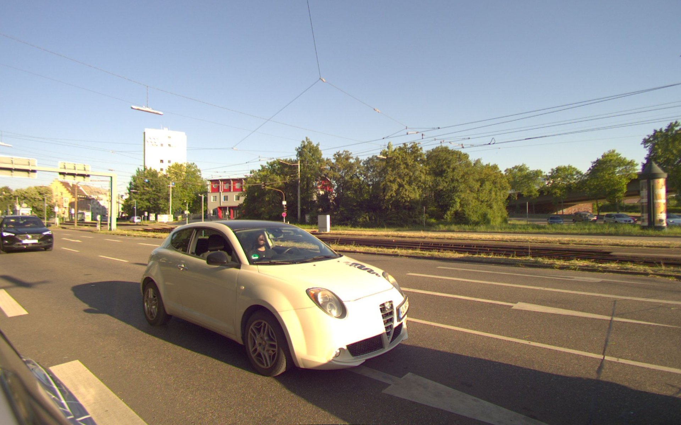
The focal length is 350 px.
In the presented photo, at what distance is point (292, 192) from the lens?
62375 millimetres

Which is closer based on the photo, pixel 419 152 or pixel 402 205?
pixel 419 152

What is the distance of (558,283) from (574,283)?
29 cm

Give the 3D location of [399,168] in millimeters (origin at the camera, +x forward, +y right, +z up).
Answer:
(45439, 8191, 5364)

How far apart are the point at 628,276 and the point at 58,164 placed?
1691 inches

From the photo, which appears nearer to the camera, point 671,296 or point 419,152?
point 671,296

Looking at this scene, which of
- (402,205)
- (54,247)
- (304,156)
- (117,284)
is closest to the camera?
(117,284)

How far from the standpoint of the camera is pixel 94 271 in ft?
33.6

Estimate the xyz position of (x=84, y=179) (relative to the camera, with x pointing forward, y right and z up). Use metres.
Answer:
(35.53, -25.16, 3.08)

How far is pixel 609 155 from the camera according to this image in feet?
234

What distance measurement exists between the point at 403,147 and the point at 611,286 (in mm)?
41929

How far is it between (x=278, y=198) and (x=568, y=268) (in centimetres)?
5914

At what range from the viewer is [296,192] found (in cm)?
6432

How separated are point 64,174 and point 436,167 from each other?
42.1 m

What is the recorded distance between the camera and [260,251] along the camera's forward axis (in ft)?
16.6

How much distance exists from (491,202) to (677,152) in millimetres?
31143

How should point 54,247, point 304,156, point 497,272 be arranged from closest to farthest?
point 497,272
point 54,247
point 304,156

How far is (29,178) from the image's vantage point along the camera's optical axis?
3241cm

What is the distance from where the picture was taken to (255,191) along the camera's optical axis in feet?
250

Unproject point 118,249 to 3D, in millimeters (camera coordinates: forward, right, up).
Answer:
(17887, -10954, -1880)

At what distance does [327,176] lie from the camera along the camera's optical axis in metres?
54.4

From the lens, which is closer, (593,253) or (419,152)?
(593,253)

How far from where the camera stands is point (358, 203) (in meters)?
51.7
